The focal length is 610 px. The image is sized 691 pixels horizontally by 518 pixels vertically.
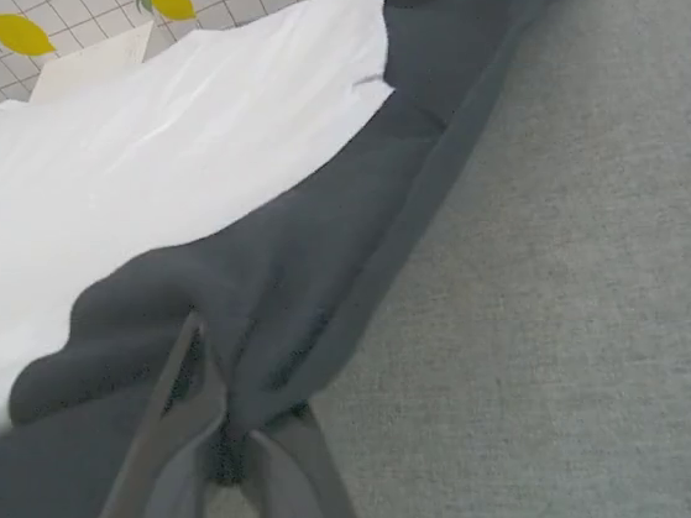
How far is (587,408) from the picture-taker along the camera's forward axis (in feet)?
0.578

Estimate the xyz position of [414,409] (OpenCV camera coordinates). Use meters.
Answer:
(0.020, 0.045, 0.188)

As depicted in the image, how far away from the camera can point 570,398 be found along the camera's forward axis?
0.586 ft

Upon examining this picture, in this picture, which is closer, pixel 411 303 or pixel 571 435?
pixel 571 435

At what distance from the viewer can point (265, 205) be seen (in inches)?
8.86

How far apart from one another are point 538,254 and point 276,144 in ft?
0.379

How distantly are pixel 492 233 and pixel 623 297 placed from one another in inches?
1.69

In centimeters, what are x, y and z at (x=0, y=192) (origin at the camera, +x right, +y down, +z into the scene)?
(-20.8, -4.1, 33.7)

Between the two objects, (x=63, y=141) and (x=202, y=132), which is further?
(x=63, y=141)

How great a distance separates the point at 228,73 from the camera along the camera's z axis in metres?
0.317

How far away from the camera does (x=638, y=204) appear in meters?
0.207

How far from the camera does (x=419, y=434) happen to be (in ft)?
0.603

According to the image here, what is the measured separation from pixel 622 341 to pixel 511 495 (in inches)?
2.05

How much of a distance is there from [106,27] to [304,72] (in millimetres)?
742

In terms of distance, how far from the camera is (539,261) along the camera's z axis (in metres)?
0.205

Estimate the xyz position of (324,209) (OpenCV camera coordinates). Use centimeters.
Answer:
(-0.7, -1.6, 19.8)

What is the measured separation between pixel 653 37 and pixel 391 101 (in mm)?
95

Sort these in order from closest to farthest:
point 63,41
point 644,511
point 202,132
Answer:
point 644,511, point 202,132, point 63,41

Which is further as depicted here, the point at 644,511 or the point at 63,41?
the point at 63,41

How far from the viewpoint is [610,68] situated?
0.804ft

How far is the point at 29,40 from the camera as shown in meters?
0.896

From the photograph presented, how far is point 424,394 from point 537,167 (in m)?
0.091

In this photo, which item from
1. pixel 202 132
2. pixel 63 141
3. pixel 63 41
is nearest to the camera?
pixel 202 132
